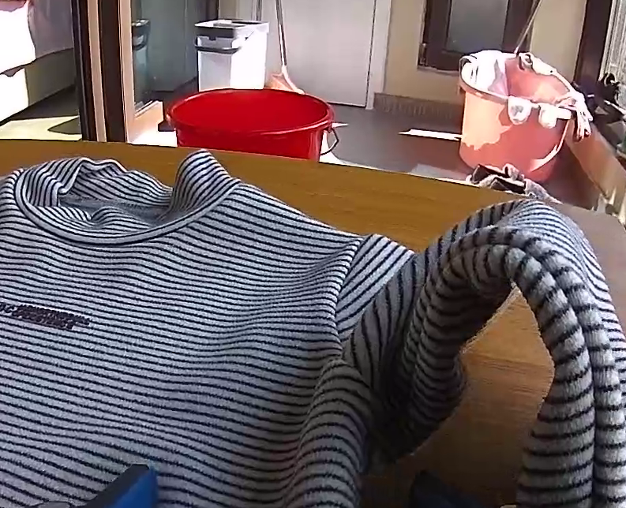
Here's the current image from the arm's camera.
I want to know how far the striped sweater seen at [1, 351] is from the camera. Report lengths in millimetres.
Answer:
190 millimetres.
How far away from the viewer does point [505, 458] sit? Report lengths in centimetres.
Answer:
18.3 centimetres.
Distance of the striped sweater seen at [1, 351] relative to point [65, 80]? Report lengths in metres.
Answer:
2.484 metres.
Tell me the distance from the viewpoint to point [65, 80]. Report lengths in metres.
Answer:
2.338 metres.
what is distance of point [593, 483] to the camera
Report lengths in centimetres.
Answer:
8.7 centimetres.
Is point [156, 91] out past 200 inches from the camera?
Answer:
No.
